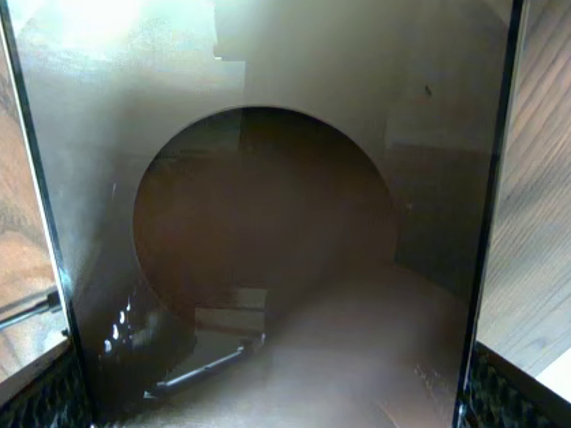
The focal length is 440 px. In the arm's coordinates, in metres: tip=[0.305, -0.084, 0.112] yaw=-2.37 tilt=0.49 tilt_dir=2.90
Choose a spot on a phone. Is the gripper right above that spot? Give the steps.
Phone: pixel (281, 236)
Where the gripper would land: (279, 366)
Offset right in the image ≈ 0.004 m
Offset up in the image ≈ 0.030 m
Image right, in the arm's axes = (cos(yaw), sin(yaw)) = (cos(-2.37), sin(-2.37)) = (-0.717, -0.697)
Image up, in the arm's axes = (-sin(yaw), cos(yaw)) = (0.697, -0.717)
Move = offset right · image right + offset up · image up = 0.004 · (-0.717, -0.697) + 0.030 · (0.697, -0.717) = (0.018, -0.024) m
New position = tip + move = (0.305, -0.084) + (0.018, -0.024) = (0.323, -0.108) m
Length of the move = √(0.018² + (-0.024)²) = 0.030 m
Lined up (within 0.02 m)? 0.030 ≥ 0.02, so no
